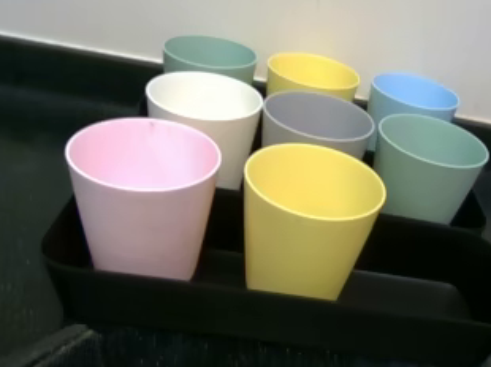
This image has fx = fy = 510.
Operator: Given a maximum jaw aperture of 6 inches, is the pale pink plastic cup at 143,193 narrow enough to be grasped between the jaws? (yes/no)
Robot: yes
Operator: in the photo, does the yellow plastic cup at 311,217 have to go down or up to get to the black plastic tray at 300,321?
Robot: down
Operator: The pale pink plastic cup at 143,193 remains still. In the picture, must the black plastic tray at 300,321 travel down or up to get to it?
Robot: up
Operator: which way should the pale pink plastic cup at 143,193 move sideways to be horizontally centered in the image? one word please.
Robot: right
